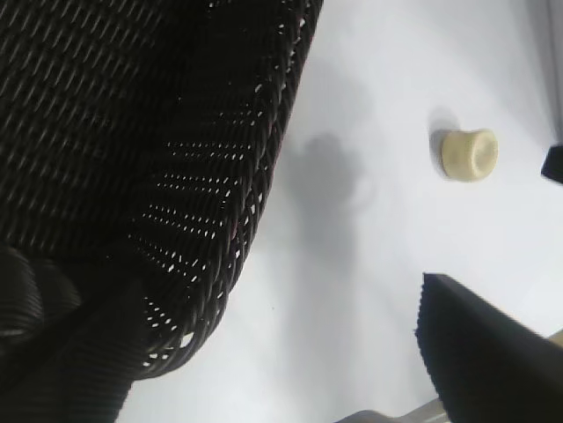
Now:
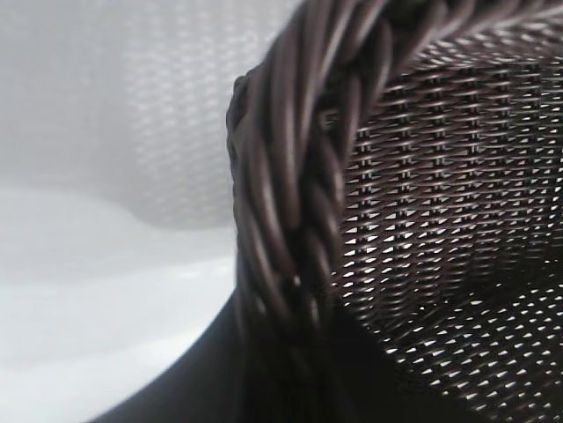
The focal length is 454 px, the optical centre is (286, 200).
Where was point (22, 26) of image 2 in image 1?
out of view
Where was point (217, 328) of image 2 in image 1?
on the gripper
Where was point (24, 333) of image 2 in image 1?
out of view
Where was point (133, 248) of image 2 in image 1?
out of view
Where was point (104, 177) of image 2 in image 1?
out of view
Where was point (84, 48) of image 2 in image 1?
out of view
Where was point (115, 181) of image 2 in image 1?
out of view
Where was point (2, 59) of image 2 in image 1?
out of view
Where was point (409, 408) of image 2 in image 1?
on the gripper
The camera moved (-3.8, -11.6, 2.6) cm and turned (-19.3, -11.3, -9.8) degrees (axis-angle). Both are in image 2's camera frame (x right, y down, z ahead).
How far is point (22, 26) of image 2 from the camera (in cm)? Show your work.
In image 1: out of view, so can't triangulate
Depth by eye ≈ 19.7 cm
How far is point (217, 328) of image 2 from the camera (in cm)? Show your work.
In image 1: it moves with the camera, so can't triangulate
Depth by eye ≈ 9.2 cm
